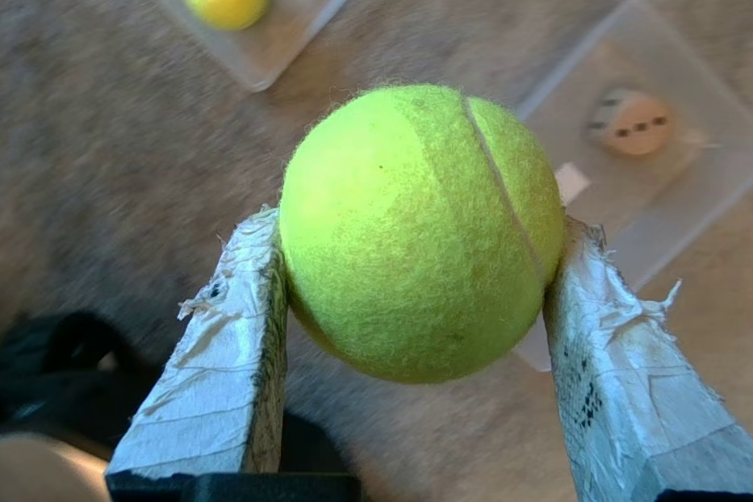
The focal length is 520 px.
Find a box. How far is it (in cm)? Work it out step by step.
Location: (731, 174)
Endpoints: (565, 58), (711, 221)
Apparent size = √((711 − 565)² + (221 − 58)²) = 219 px
Actual size ≈ 18.4 cm
Distance = focal length × actual size / apparent size = 520 × 18.4 / 219 = 43.7 cm
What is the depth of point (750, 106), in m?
0.461
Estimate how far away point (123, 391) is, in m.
0.377
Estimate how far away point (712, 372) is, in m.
0.540
